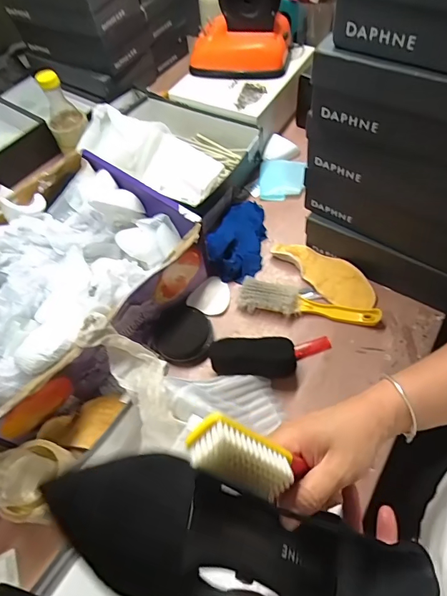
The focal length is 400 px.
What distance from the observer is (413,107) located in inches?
15.95

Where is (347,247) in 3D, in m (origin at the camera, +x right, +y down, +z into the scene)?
(0.208, -0.085, 0.666)

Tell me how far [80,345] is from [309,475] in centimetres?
33.2

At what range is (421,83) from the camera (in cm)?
38.9

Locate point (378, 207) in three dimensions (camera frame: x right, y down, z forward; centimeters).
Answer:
(22.2, -12.9, 56.5)

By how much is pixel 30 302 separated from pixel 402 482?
61.3cm

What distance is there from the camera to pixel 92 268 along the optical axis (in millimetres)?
665

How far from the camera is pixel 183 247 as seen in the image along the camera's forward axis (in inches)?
23.70

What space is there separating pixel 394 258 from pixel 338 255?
9.8cm

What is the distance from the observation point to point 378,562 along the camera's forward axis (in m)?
0.279

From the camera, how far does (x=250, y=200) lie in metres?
0.810

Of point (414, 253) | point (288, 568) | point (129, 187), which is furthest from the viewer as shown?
point (129, 187)

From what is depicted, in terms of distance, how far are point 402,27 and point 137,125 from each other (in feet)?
1.852

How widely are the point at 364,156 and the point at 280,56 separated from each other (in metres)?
0.457

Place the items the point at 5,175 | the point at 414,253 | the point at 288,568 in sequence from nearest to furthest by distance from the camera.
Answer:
the point at 288,568, the point at 414,253, the point at 5,175

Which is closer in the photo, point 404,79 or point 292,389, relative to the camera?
point 404,79

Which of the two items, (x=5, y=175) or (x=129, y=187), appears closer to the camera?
(x=129, y=187)

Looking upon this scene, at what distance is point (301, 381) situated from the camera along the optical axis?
0.619 m

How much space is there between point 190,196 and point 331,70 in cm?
42.3

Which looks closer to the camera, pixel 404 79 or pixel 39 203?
pixel 404 79

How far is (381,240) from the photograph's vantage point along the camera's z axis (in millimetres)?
611

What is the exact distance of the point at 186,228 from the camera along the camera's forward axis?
630 millimetres

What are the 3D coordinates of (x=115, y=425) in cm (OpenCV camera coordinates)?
(-14.0, 16.4, 53.9)
